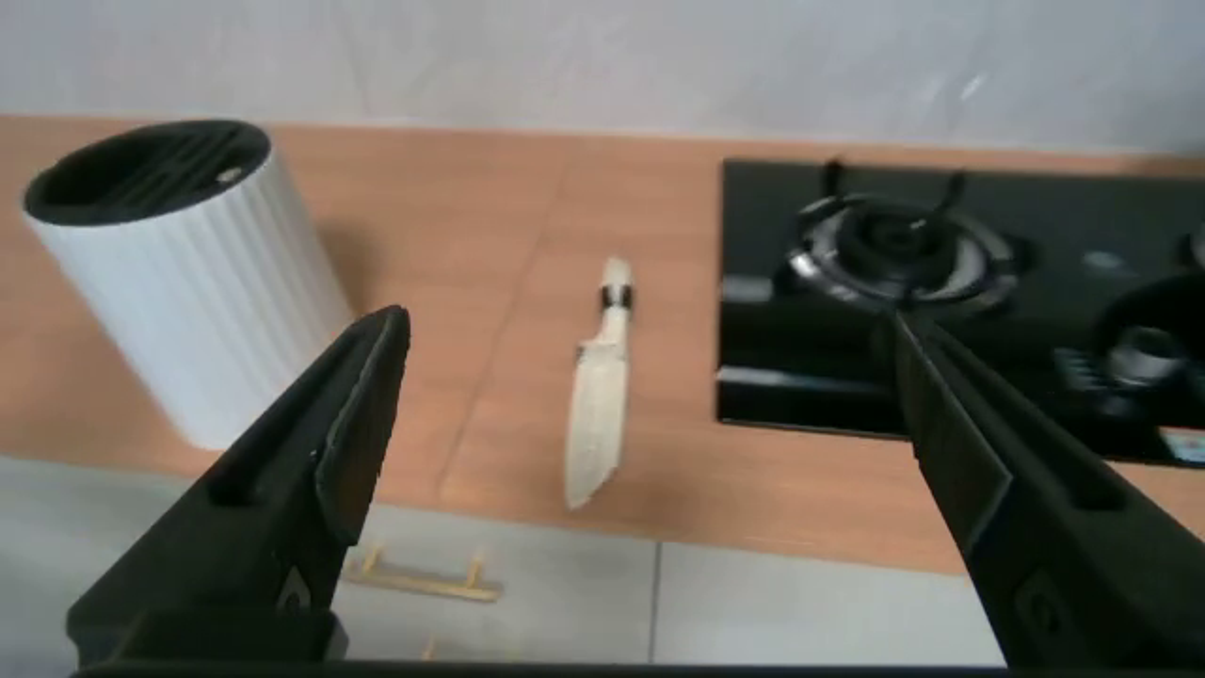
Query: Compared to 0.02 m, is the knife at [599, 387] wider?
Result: yep
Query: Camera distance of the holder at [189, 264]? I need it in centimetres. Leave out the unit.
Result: 37.0
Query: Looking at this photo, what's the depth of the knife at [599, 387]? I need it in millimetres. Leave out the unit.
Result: 470
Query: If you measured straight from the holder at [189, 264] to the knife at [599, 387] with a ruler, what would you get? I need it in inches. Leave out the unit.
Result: 11.0
